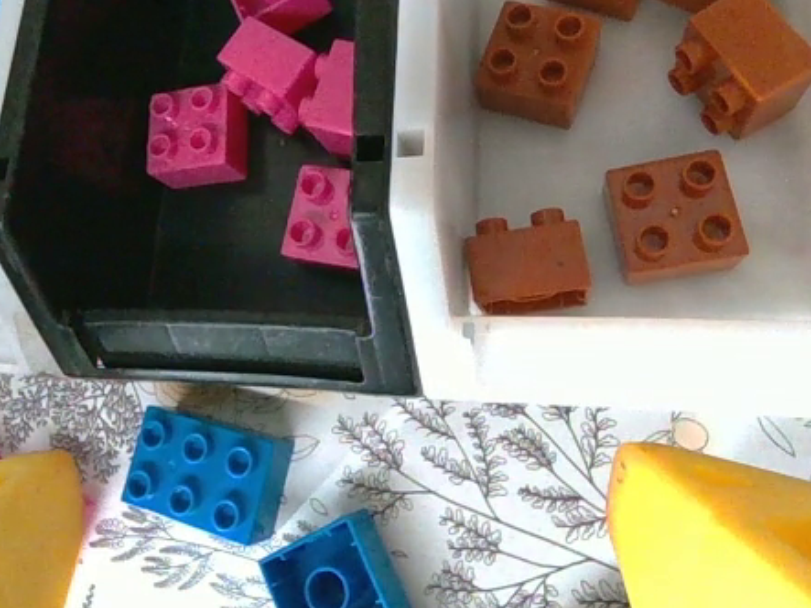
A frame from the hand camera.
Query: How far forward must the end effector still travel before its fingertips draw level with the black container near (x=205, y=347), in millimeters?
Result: 109
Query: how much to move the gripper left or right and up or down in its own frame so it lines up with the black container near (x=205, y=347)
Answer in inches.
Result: left by 1.6 / down by 2.2
